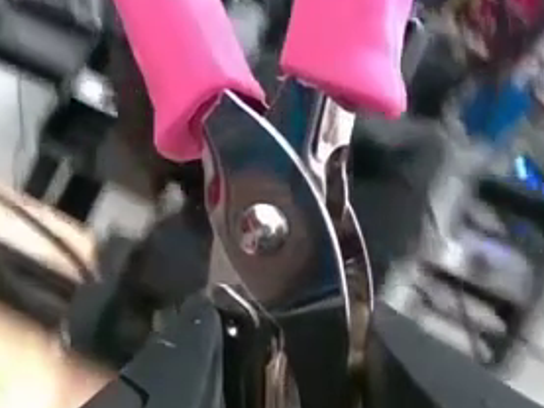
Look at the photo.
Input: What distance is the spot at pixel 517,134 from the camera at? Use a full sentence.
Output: From the viewpoint of this photo, the spot at pixel 517,134 is 541.1 centimeters away.
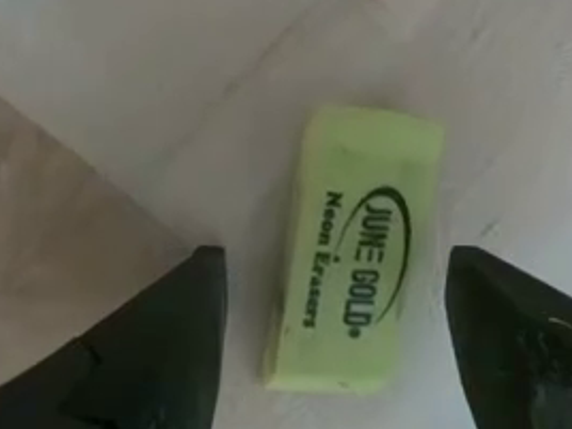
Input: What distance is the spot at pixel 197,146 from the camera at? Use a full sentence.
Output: From the viewpoint of this photo, the spot at pixel 197,146 is 7.9 centimeters away.
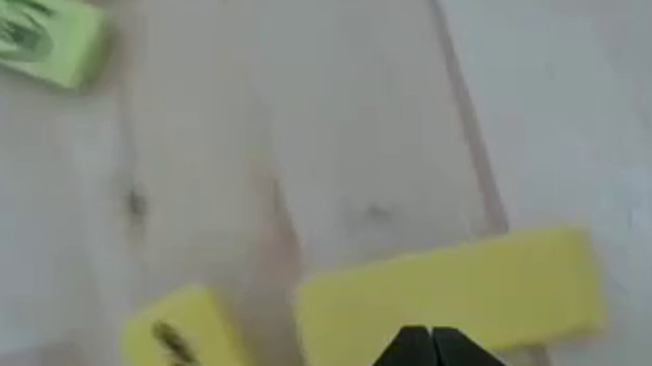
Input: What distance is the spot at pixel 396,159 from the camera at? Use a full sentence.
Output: From the viewpoint of this photo, the spot at pixel 396,159 is 14.4 centimeters away.
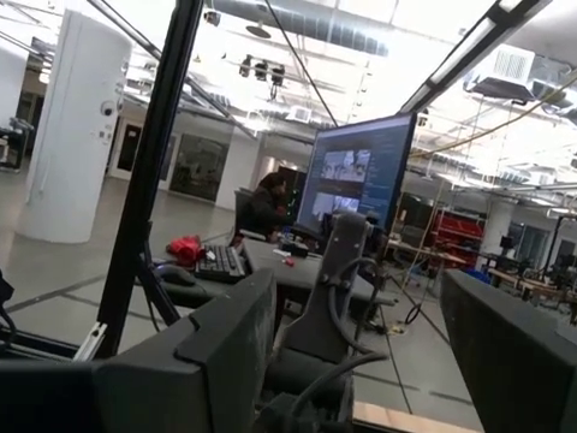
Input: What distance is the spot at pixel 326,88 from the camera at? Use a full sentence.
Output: From the viewpoint of this photo, the spot at pixel 326,88 is 523.2 centimeters away.
